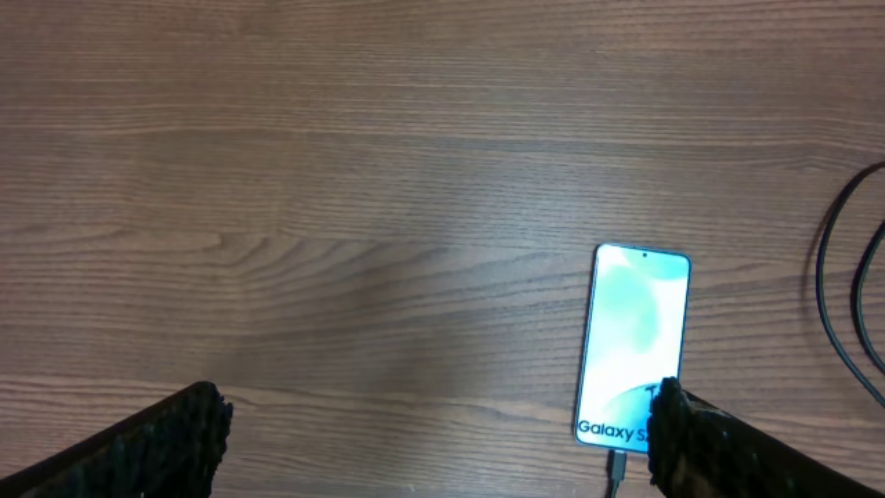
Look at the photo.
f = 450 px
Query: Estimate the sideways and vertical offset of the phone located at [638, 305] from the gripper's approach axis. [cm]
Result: 15.3 centimetres to the right and 12.2 centimetres down
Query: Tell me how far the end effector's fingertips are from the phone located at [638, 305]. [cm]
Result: around 30.1 centimetres
